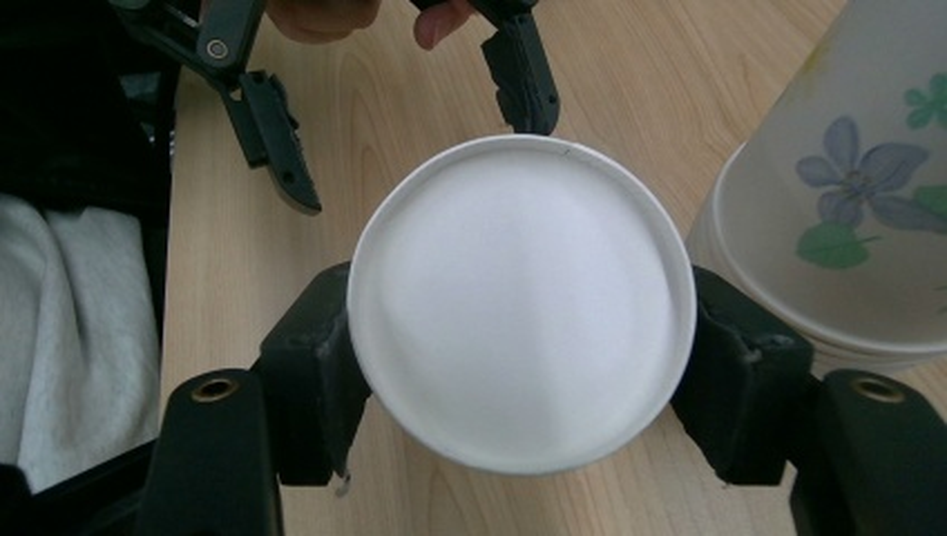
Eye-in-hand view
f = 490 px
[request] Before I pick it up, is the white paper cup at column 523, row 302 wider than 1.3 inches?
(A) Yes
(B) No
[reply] A
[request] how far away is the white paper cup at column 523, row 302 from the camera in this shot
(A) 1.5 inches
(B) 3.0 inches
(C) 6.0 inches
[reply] B
